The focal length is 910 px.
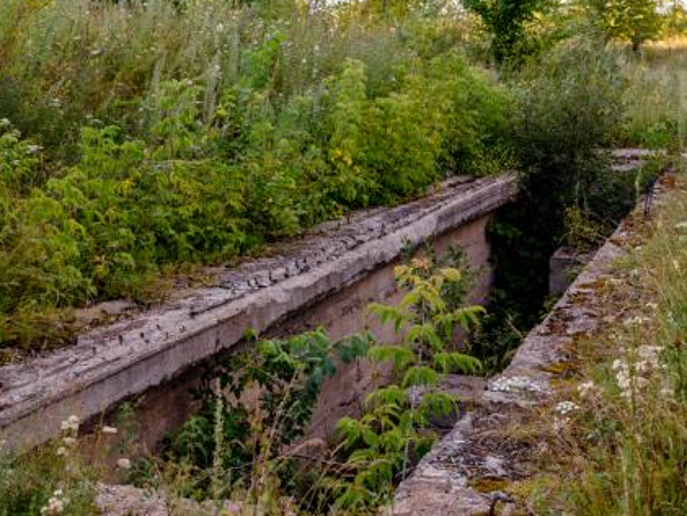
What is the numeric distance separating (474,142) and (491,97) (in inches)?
23.7

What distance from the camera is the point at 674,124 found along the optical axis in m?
9.93

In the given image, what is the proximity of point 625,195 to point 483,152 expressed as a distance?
1258 mm

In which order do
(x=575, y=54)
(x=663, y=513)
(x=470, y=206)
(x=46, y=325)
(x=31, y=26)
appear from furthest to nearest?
(x=575, y=54) → (x=470, y=206) → (x=31, y=26) → (x=46, y=325) → (x=663, y=513)

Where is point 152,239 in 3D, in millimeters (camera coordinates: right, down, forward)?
(-839, -83, 4094)

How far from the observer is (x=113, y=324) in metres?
3.57

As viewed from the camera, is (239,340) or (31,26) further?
(31,26)

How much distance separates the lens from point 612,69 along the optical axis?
33.8ft

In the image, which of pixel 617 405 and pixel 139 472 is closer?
pixel 617 405

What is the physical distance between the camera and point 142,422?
3430mm

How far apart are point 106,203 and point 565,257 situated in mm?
3639

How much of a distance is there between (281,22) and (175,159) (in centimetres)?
272

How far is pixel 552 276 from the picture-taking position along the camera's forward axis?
21.9ft

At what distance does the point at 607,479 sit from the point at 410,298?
1441 millimetres

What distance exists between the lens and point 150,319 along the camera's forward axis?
3549 millimetres

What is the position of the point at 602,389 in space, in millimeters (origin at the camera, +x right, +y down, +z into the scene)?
(690, 350, 2372)

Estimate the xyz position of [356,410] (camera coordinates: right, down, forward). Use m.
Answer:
(0.07, 0.82, 4.91)

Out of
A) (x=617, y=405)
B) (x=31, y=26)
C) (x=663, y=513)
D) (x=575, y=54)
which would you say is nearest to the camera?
(x=663, y=513)

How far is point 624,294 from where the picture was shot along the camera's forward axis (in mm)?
4326

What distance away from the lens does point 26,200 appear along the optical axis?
371 centimetres

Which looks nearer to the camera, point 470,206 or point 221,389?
point 221,389

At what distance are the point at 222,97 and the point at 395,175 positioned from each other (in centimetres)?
149

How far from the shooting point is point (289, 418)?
133 inches
